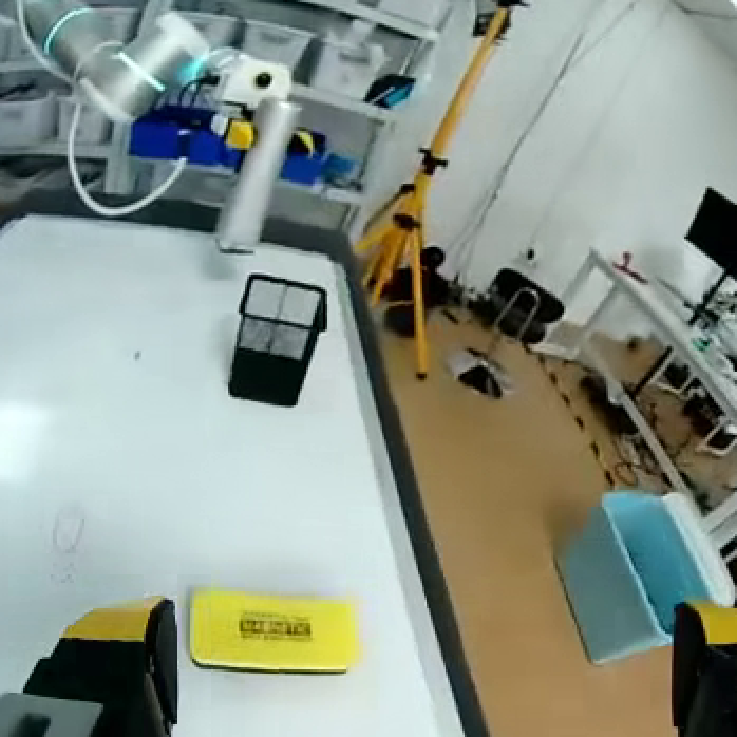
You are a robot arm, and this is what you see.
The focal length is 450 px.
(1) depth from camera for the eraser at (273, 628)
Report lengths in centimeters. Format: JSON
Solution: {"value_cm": 24.4}
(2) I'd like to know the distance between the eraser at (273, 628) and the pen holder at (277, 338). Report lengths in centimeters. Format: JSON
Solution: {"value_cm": 23.7}
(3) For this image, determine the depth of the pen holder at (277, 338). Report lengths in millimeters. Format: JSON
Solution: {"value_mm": 368}
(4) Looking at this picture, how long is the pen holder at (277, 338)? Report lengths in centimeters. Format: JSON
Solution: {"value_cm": 11.8}
